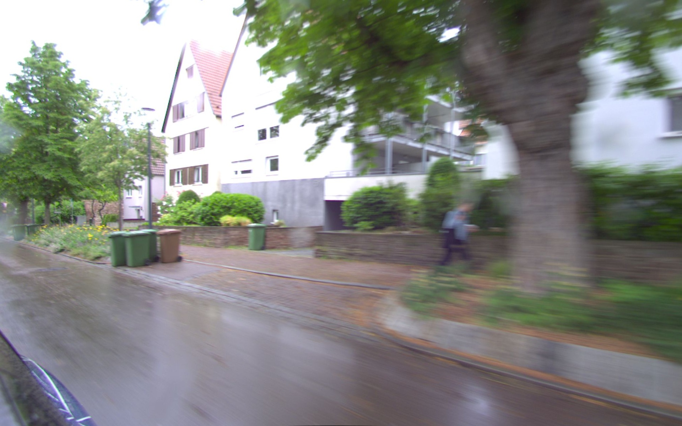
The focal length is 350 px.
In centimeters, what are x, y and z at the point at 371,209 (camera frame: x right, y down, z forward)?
(115, -8, 1127)

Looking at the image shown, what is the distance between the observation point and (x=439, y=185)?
9861mm

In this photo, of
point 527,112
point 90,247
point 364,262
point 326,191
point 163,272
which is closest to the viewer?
point 527,112

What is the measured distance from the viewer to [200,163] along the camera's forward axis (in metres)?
26.4

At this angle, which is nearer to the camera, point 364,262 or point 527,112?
point 527,112

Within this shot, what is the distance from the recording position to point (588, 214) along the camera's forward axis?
4076mm

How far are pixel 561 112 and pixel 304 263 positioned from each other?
7.93 metres

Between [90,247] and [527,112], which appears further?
[90,247]

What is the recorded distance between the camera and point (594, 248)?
4.09m

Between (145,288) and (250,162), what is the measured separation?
9707mm

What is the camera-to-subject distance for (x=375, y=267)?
30.0 feet

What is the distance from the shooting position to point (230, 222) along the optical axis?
1575cm

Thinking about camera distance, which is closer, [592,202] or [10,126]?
[592,202]

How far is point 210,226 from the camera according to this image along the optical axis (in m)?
17.2

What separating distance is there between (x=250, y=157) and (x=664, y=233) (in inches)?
753

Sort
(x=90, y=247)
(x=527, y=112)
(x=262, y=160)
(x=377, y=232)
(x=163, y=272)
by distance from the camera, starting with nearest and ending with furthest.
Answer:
(x=527, y=112), (x=377, y=232), (x=163, y=272), (x=90, y=247), (x=262, y=160)

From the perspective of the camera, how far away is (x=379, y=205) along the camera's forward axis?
1104 cm

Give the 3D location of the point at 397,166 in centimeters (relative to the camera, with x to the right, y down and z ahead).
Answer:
(361, -258, 2061)

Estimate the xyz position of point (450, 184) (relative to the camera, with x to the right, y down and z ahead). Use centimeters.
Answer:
(315, -73, 970)

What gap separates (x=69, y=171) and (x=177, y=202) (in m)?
7.00

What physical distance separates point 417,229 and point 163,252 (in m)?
8.34

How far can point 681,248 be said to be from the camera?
580 centimetres

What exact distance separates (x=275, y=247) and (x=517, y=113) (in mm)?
12073
